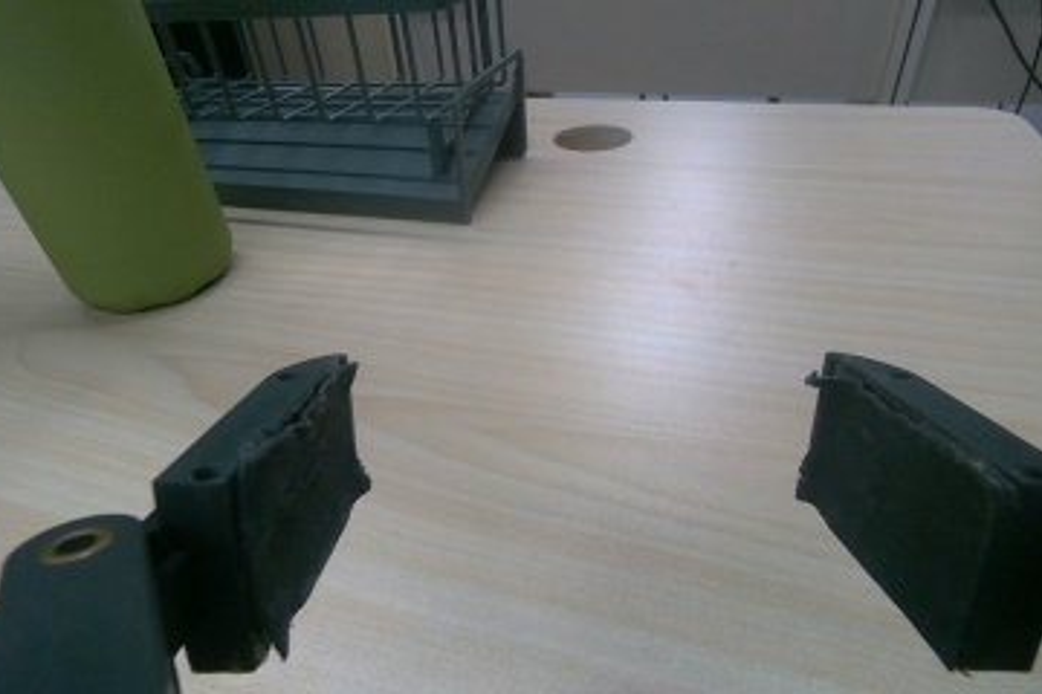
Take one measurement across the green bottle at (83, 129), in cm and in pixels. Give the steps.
Real size ≈ 7.3 cm
Edges: (0, 182), (169, 76)
Size in pixels = √((169 - 0)² + (182 - 76)²) = 199 px
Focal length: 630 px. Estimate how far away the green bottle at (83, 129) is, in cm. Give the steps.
Distance from the camera = focal length · real size / size in pixels = 630 · 7.3 / 199 = 23.1 cm
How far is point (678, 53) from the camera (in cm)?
146.0
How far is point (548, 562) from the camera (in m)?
0.16
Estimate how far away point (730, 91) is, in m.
1.48
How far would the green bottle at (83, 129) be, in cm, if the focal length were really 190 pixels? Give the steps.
Distance from the camera = focal length · real size / size in pixels = 190 · 7.3 / 199 = 7.0 cm
